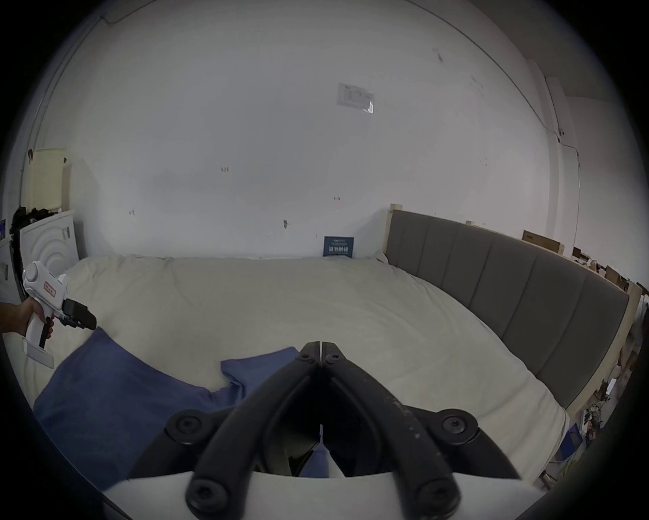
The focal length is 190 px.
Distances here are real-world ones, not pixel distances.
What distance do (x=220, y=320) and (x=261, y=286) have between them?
0.757 ft

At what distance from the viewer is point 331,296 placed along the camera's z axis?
2.063 ft

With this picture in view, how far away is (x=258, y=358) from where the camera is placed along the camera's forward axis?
0.343 m

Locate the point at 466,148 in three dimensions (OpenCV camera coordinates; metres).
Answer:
(1.152, -0.904, 1.098)

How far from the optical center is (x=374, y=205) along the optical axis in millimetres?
1086

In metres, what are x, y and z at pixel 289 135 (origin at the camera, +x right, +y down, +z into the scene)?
(-0.184, -0.651, 0.855)

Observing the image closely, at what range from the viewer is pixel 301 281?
72.9 centimetres

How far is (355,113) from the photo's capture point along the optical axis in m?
0.882

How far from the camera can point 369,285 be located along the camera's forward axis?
0.722 metres

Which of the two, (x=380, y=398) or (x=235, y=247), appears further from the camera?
(x=235, y=247)

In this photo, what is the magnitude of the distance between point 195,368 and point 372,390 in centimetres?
38.7

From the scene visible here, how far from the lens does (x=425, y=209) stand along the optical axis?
1174 millimetres

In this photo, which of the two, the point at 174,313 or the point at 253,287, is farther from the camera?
the point at 253,287

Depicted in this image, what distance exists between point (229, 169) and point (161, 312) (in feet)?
2.459

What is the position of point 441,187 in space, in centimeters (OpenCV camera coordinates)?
(84.3, -52.3, 115.2)

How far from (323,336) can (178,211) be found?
0.979m

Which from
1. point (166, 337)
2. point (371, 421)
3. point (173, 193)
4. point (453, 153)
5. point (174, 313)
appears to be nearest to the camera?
point (371, 421)

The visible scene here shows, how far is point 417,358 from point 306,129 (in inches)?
42.75

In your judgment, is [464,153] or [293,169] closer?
[293,169]

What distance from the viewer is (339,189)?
1.010 m

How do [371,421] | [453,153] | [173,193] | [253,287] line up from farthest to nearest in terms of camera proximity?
1. [453,153]
2. [173,193]
3. [253,287]
4. [371,421]

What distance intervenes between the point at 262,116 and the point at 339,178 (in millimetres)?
546

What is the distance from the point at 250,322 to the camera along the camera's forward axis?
45.5 centimetres
